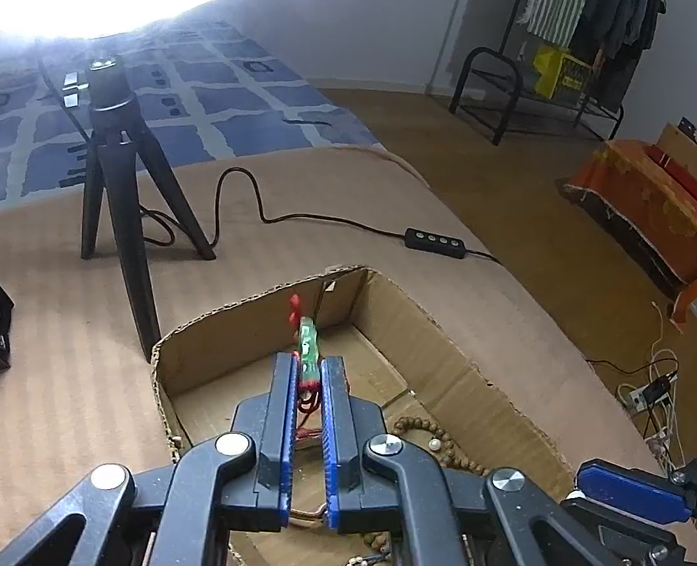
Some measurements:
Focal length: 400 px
- Depth reading at the point at column 562, row 225?
A) 261 centimeters
B) 542 centimeters
C) 126 centimeters
- C) 126 centimeters
- Now determine: the point at column 194, row 13 or the point at column 160, row 99, which is farther from the camera?
A) the point at column 194, row 13
B) the point at column 160, row 99
- A) the point at column 194, row 13
- Is the separation between the point at column 364, row 513 and the camera under 9 centimeters?
A) Yes
B) No
- A) Yes
